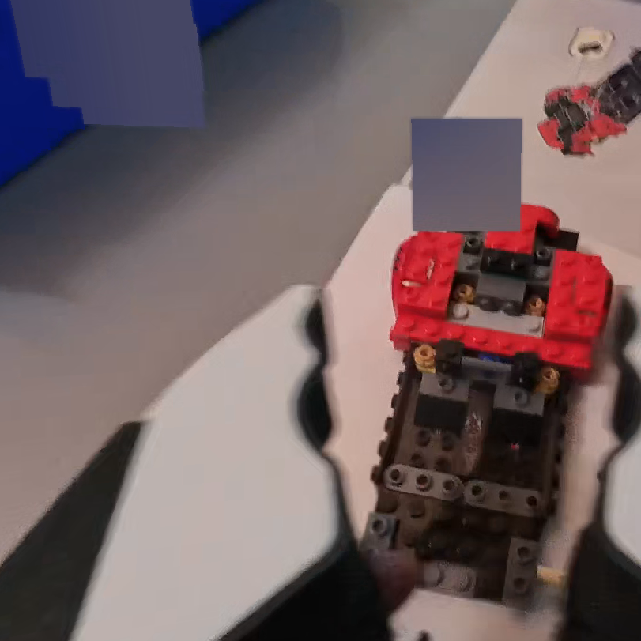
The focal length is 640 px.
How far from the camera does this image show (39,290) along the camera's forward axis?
0.270 m

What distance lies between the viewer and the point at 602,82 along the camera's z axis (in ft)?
0.955

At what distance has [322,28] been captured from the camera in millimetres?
349

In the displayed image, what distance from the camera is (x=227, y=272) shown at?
26.1 cm

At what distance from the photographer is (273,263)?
25.9 cm

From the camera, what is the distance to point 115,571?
7.7 centimetres
